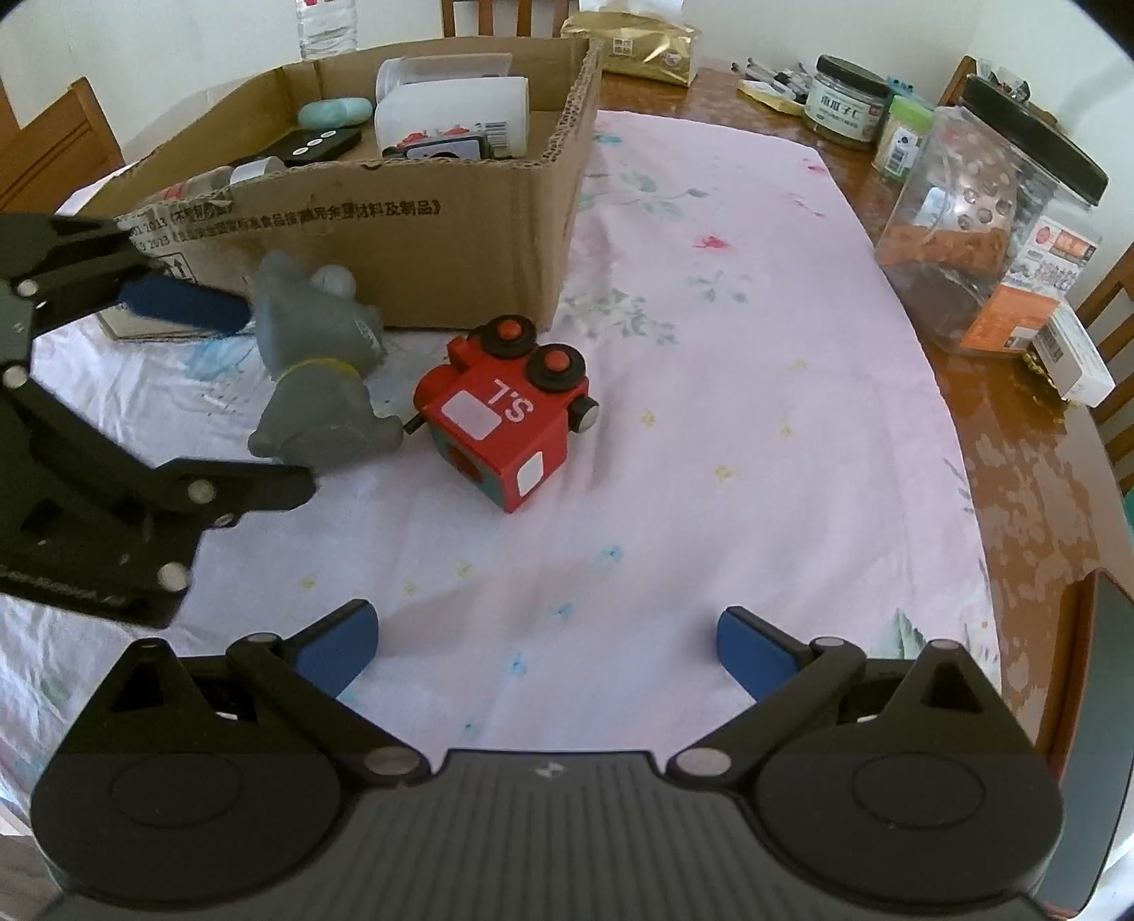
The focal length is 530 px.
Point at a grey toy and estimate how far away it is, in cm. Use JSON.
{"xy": [320, 343], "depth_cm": 15.3}
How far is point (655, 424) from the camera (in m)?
0.186
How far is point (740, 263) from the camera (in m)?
0.238
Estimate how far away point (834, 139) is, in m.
0.352
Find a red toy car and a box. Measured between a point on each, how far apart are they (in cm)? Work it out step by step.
Red toy car: pixel (505, 401), depth: about 15.5 cm
Box: pixel (451, 244), depth: about 16.1 cm
Difference across the image: about 5.9 cm
Depth difference = 16.1 - 15.5 = 0.6 cm
Distance = sqrt(difference across the image^2 + depth difference^2) = sqrt(5.9^2 + 0.6^2) = 5.9 cm
